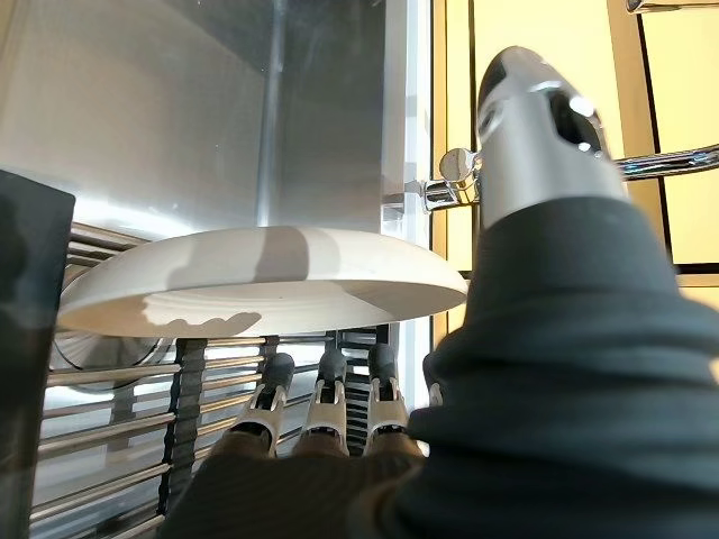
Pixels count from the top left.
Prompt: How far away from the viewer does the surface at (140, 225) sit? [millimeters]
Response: ~388mm.

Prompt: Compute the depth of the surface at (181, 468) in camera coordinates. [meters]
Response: ~0.241m.

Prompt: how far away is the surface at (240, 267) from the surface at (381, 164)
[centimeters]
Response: ~37.0cm.

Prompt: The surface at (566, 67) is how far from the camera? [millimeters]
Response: ~499mm.

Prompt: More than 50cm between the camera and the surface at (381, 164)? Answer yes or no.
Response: No.

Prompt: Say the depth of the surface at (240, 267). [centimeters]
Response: ~8.0cm.

